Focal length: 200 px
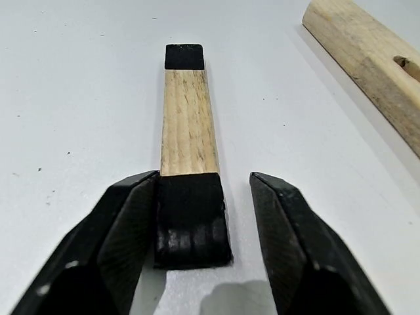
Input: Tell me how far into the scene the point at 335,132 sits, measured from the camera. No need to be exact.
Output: In this image, the depth of the point at 335,132 is roughly 11 cm.
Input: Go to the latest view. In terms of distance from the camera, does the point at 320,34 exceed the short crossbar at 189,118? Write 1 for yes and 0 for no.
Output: 1
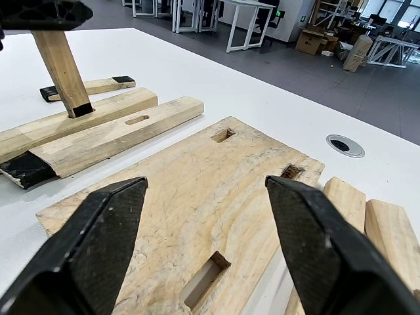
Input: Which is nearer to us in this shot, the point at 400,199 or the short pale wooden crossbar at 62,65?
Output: Checking the point at 400,199 against the short pale wooden crossbar at 62,65, the one with less depth is the short pale wooden crossbar at 62,65.
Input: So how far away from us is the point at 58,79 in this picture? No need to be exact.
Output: The z-distance from the camera to the point at 58,79 is 20 cm.
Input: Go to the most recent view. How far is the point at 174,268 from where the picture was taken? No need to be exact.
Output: The point at 174,268 appears at a camera distance of 12 cm.
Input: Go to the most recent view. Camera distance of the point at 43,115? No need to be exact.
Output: From where the picture was taken, the point at 43,115 is about 26 cm away.
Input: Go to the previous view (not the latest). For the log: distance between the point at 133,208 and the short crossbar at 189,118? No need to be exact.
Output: From the point at 133,208 to the short crossbar at 189,118 it is 6 cm.
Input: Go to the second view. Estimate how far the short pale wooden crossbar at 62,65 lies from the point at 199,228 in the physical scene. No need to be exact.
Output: A string stretched from the point at 199,228 to the short pale wooden crossbar at 62,65 would measure 21 cm.
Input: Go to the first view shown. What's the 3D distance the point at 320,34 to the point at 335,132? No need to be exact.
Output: The point at 320,34 and the point at 335,132 sit about 9 cm from each other.
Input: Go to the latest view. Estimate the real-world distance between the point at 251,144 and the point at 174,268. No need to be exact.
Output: The real-world distance between the point at 251,144 and the point at 174,268 is approximately 16 cm.
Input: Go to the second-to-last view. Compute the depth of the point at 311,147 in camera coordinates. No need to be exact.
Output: The photo places the point at 311,147 at a depth of 11 cm.
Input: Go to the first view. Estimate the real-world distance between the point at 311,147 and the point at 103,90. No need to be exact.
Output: The point at 311,147 and the point at 103,90 sit about 12 cm from each other.
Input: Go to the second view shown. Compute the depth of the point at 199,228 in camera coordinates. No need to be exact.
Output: The scene depth at the point at 199,228 is 15 cm.
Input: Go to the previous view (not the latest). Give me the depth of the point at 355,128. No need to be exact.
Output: In camera coordinates, the point at 355,128 has a depth of 11 cm.
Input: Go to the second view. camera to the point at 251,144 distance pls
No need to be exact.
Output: The point at 251,144 has a depth from the camera of 24 cm.
